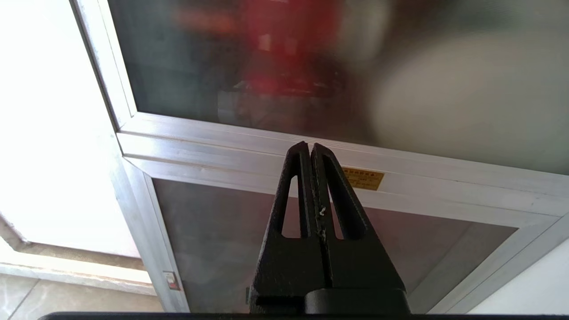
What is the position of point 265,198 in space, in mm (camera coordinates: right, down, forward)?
(-28, 57, 427)

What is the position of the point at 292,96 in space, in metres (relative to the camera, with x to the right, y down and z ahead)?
(0.009, -0.070, 0.322)

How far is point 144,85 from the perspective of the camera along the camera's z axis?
0.332 metres

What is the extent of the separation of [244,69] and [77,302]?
1.260 metres

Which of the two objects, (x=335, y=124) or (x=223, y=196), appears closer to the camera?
(x=335, y=124)

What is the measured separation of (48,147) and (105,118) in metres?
0.510

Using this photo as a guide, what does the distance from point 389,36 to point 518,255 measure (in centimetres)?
42.7

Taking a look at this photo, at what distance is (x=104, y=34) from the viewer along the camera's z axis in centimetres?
29.7

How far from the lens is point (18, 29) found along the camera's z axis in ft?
1.732

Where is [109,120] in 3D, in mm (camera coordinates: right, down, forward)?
(-222, -49, 364)

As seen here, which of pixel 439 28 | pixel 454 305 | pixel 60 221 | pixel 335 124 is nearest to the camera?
pixel 439 28

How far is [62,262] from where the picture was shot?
3.468 feet

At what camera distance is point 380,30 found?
26.9 cm

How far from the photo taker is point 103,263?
3.411ft

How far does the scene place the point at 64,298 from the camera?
1096 millimetres

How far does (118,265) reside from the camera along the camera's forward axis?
1039 mm

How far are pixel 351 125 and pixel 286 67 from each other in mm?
102

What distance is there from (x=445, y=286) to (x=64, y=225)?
111.6 centimetres

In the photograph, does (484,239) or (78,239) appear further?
(78,239)

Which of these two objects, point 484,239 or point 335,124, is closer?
point 335,124

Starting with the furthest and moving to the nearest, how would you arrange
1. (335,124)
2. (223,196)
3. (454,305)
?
1. (454,305)
2. (223,196)
3. (335,124)

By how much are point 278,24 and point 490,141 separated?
11.09 inches

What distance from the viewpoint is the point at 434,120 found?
32.7 centimetres
